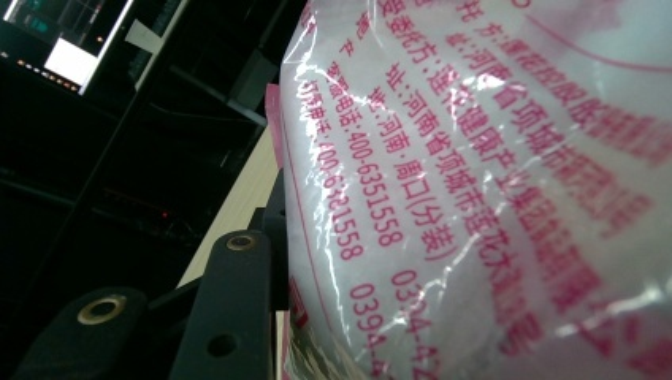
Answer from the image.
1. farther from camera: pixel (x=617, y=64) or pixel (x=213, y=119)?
Pixel (x=213, y=119)
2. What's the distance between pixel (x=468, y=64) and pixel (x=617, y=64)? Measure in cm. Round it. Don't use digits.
Three centimetres
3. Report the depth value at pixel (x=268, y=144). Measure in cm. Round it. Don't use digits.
Forty-five centimetres
